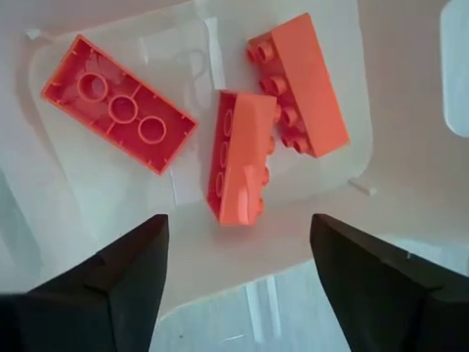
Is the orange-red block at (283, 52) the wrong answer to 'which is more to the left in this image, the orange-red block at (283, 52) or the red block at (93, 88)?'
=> yes
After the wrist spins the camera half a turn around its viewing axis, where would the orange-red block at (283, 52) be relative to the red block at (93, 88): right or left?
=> left
